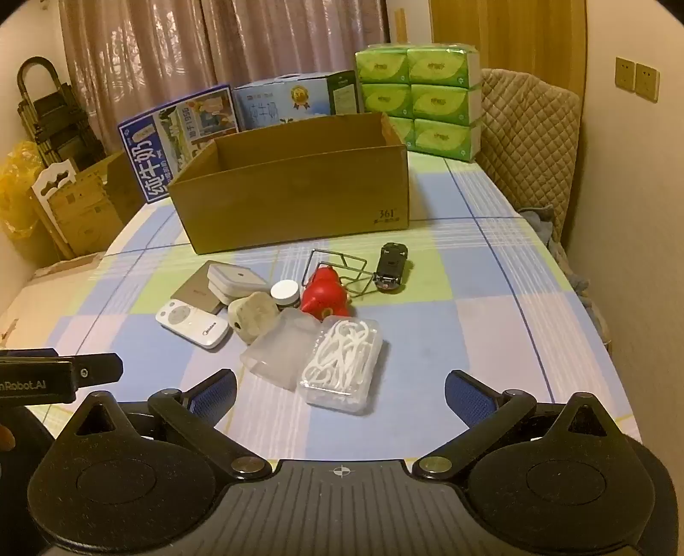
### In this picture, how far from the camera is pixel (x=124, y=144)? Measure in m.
about 0.548m

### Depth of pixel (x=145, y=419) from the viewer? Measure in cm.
about 7.2cm

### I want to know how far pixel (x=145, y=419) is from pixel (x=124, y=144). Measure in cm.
about 75.4cm

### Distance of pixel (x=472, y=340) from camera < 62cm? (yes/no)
yes

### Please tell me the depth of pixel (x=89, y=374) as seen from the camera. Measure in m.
about 0.141m

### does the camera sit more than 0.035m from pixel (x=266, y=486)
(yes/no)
yes

